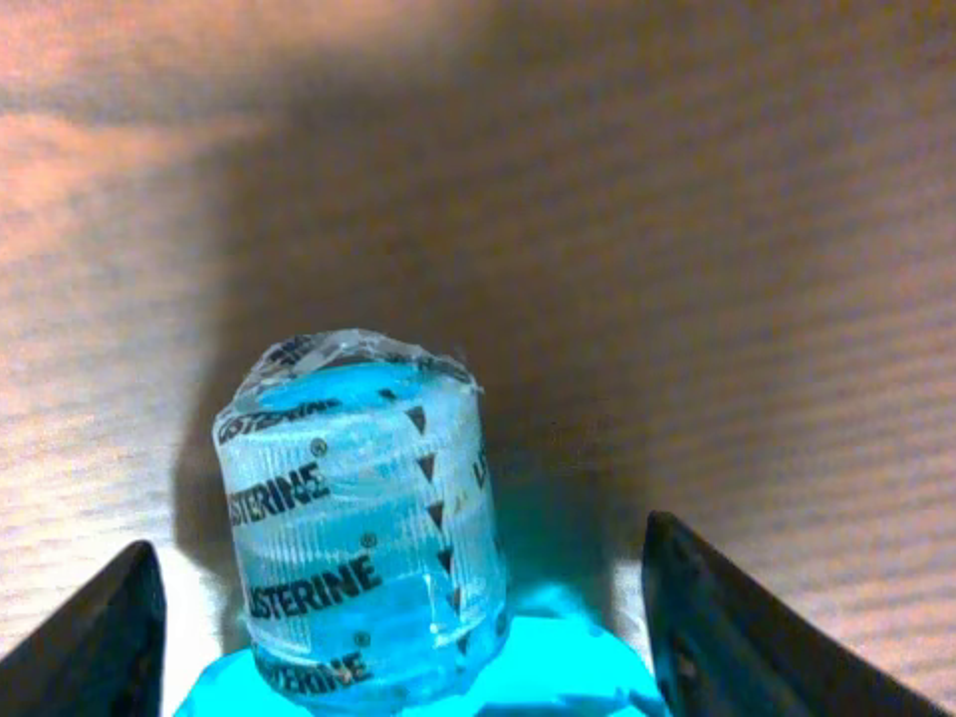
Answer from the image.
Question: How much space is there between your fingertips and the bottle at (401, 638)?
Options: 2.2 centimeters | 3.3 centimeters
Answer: 2.2 centimeters

